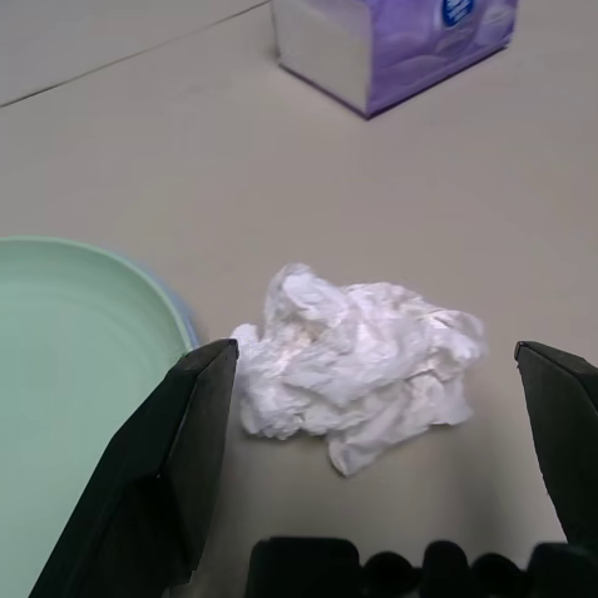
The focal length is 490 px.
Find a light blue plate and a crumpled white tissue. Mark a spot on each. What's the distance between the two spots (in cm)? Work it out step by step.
Light blue plate: at (184, 327), depth: about 16.8 cm
Crumpled white tissue: at (355, 365), depth: about 14.8 cm
Difference across the image: about 5.8 cm
Depth difference = 16.8 - 14.8 = 2.0 cm
Distance = sqrt(difference across the image^2 + depth difference^2) = sqrt(5.8^2 + 2.0^2) = 6.1 cm
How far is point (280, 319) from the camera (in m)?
0.16
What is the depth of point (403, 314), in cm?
15.8
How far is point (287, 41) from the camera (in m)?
0.30
